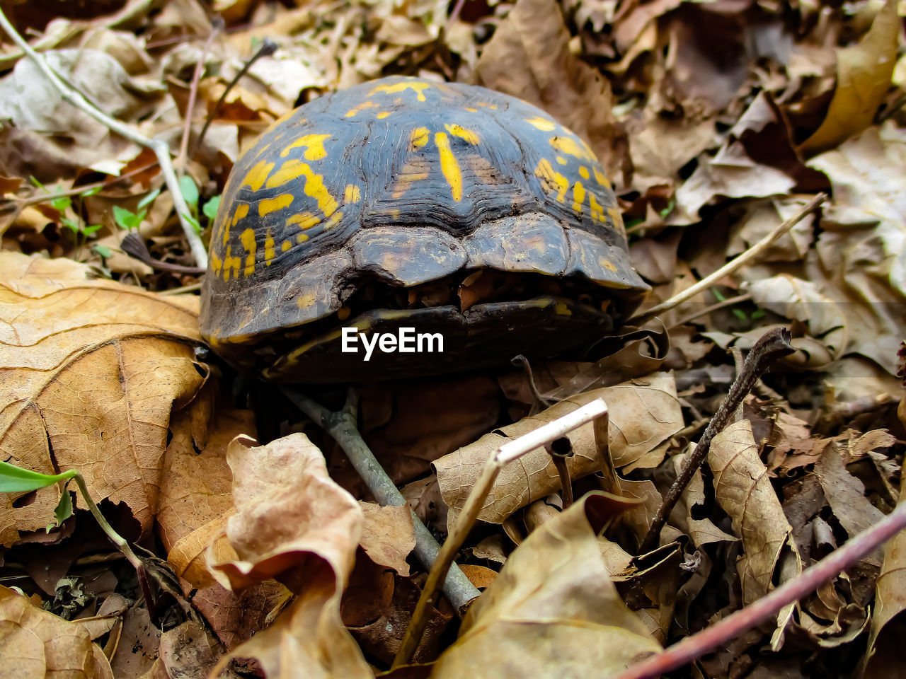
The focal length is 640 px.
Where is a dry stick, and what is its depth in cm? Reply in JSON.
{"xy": [476, 509], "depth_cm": 10.7}
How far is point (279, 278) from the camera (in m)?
0.161
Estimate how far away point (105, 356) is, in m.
0.166
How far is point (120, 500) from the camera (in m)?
0.148
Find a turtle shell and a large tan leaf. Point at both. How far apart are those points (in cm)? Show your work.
Turtle shell: pixel (414, 233), depth ≈ 15.3 cm
Large tan leaf: pixel (537, 469), depth ≈ 14.6 cm
Offset across the image ≈ 6.3 cm
Depth offset = 15.3 − 14.6 = 0.7 cm
Total distance = √(offset across the image² + depth offset²) = √(6.3² + 0.7²) = 6.3 cm
